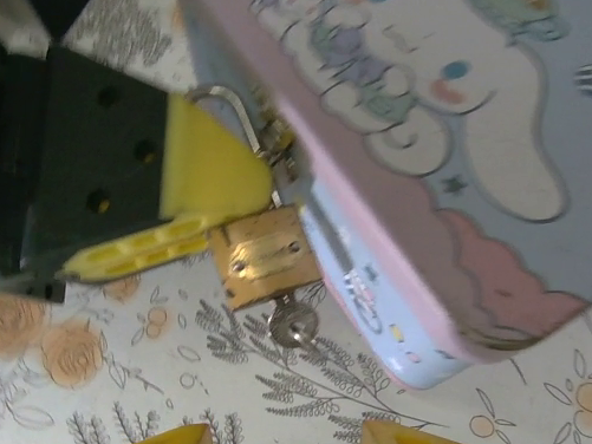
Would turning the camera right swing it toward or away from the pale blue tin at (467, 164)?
Toward.
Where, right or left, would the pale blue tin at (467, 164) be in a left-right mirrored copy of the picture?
Left.
